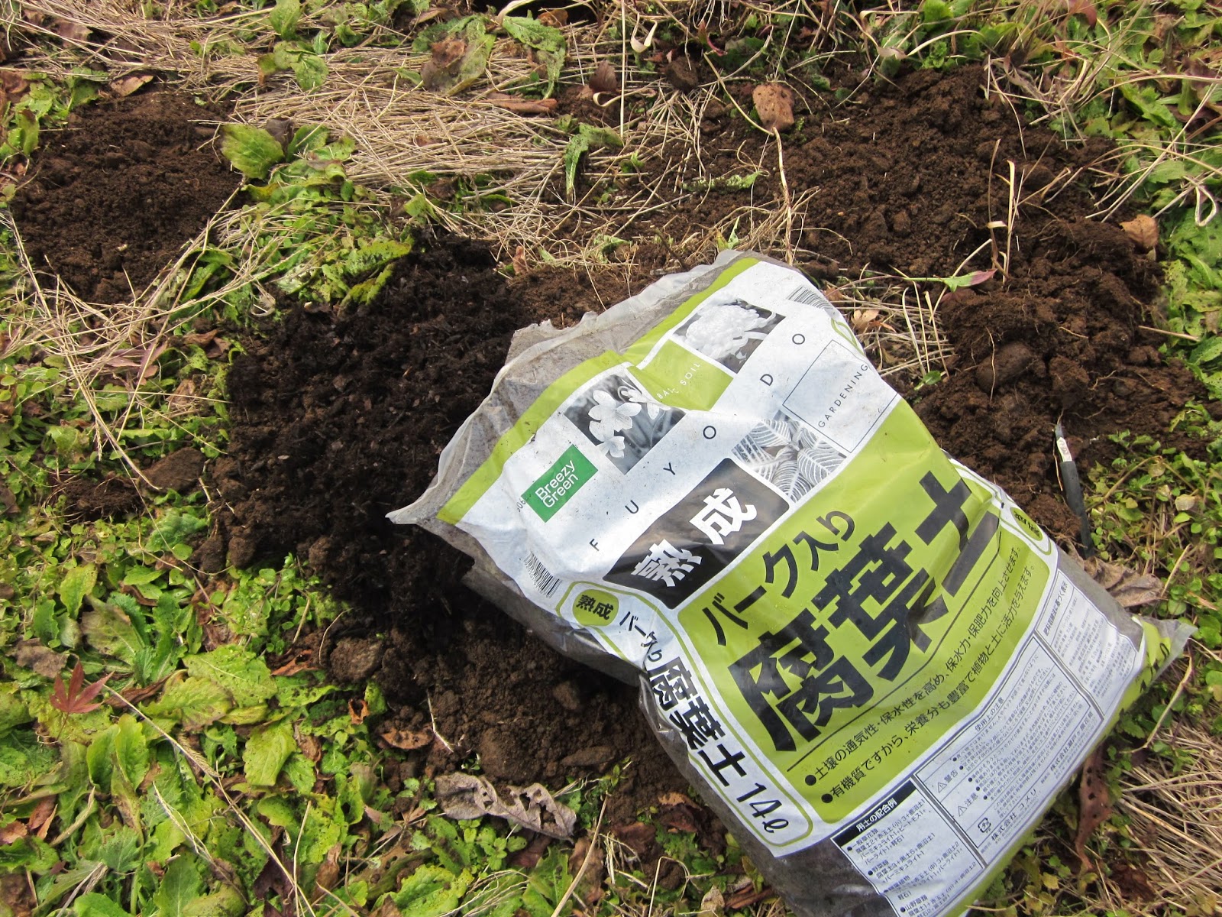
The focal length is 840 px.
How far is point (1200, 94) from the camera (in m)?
0.71
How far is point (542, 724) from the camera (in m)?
0.61
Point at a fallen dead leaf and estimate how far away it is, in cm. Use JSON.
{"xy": [505, 804], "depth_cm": 59.8}
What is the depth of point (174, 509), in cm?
69.4
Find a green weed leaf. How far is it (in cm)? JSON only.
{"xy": [235, 674], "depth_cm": 63.3}
